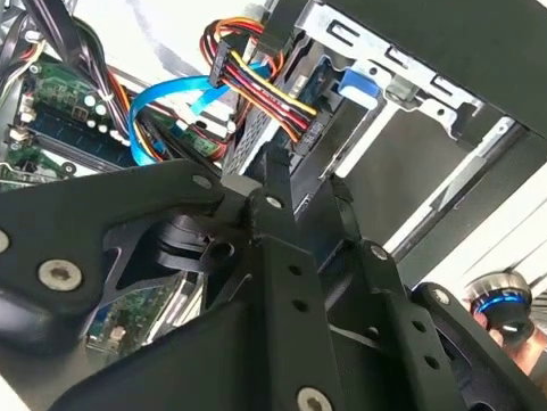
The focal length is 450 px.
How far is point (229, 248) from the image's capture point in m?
0.11

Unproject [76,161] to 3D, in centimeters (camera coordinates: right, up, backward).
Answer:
(-15.2, 3.4, -34.7)

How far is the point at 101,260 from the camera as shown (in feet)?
0.24

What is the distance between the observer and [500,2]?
15.3 centimetres

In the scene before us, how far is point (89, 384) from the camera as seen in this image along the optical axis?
6.0 cm

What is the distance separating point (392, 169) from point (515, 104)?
119mm

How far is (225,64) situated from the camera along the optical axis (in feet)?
0.62

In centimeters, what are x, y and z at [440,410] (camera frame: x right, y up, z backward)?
(2.7, -3.3, -7.3)

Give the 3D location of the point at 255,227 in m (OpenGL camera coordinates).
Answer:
(-0.004, -0.005, -0.103)

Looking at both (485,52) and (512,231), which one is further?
(512,231)

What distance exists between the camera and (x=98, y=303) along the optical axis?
0.07m

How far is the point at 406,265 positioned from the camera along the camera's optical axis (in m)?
0.22

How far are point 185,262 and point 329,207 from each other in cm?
5.0

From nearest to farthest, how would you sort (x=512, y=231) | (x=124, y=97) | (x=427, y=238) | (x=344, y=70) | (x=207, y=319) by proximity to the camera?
(x=207, y=319), (x=344, y=70), (x=427, y=238), (x=124, y=97), (x=512, y=231)

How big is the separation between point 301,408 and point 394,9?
13.8 cm

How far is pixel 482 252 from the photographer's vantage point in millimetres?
457

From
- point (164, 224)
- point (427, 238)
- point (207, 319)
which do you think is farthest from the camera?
point (427, 238)

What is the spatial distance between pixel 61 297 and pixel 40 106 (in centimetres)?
32.3

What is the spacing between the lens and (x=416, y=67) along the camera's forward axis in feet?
0.56

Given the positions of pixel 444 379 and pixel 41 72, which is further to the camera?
pixel 41 72

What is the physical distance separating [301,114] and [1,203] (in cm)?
13.8

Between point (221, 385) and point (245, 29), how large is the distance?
176mm

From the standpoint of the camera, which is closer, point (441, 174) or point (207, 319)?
point (207, 319)
